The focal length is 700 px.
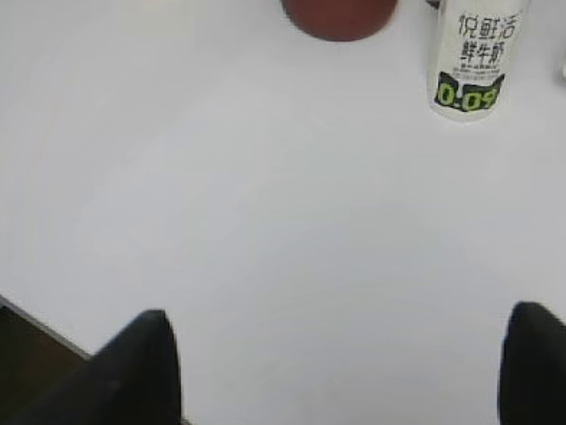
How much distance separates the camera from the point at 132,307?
0.388 metres

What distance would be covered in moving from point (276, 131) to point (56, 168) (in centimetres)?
13.6

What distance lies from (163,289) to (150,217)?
0.165 ft

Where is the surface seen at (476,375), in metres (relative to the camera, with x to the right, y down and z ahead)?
(0.098, 0.083, 0.352)

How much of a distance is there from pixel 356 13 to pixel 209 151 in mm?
143

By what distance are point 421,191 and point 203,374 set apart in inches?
6.57

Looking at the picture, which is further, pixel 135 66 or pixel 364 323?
pixel 135 66

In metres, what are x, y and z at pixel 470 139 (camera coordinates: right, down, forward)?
(0.120, -0.047, 0.444)

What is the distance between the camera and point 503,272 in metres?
0.386

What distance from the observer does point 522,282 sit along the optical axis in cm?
38.1

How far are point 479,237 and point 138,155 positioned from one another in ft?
0.706

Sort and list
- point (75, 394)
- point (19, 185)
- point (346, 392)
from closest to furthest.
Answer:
point (75, 394) → point (346, 392) → point (19, 185)

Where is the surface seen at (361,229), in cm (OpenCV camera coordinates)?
(4.6, 1.0, 40.8)

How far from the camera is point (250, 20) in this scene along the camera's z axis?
523 millimetres

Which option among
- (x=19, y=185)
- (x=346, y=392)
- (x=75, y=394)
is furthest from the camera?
(x=19, y=185)

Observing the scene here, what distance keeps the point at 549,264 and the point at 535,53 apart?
17.9 cm

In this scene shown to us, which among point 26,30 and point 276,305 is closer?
point 276,305

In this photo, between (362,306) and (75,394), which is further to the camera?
(362,306)

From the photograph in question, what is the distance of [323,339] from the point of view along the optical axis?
36.9 cm

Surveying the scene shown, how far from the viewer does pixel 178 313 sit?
1.260ft

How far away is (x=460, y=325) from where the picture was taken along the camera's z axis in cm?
36.8

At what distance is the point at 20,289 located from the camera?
1.313 ft

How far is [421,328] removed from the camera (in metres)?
0.369
